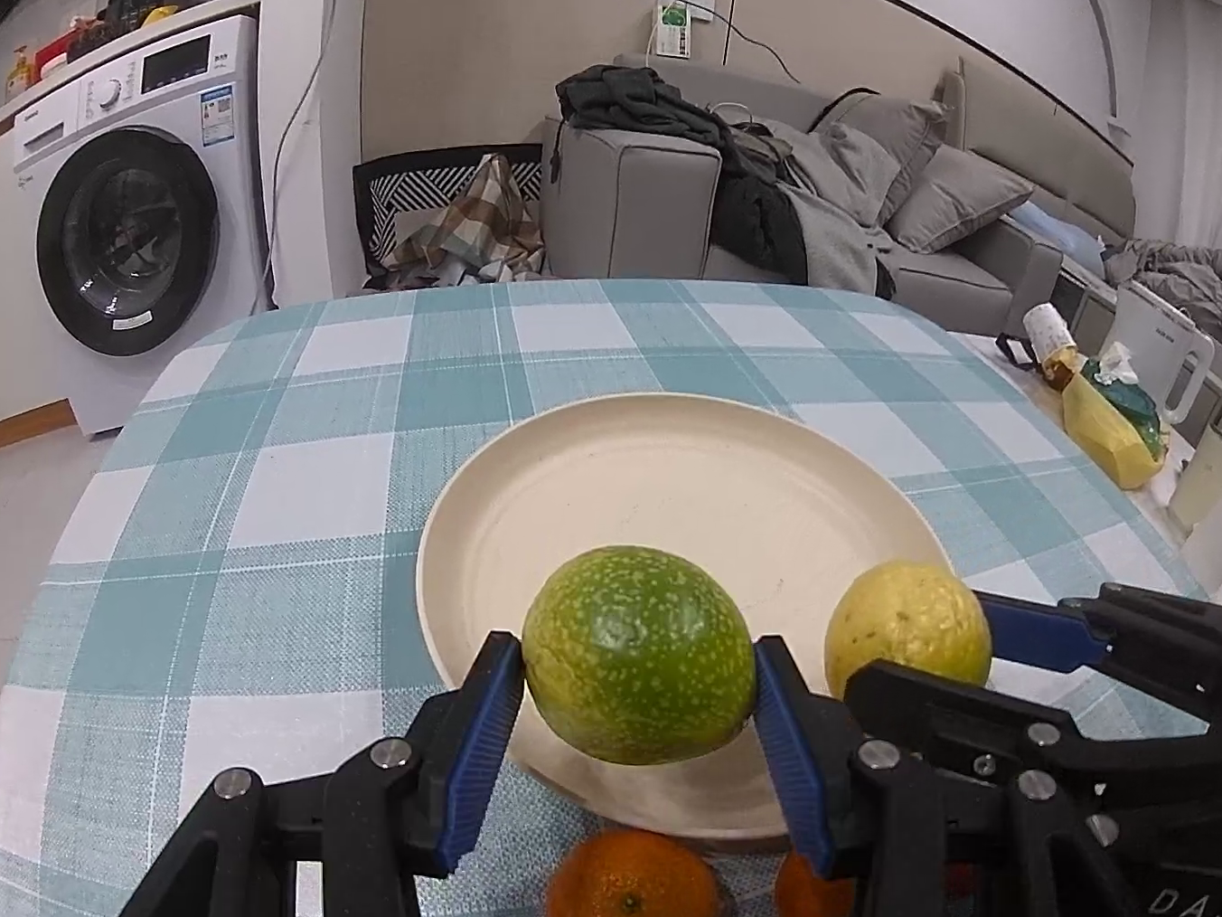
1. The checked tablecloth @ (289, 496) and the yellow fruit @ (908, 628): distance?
Estimated: 0.247 m.
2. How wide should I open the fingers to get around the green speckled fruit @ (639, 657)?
That'd be about 0.045 m.
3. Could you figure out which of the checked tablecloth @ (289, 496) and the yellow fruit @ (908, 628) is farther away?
The checked tablecloth, by depth.
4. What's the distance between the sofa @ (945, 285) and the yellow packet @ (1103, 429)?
roughly 0.797 m
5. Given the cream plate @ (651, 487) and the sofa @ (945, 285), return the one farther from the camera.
That would be the sofa.
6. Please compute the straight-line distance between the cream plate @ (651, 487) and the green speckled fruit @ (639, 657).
It comes to 0.149 m.
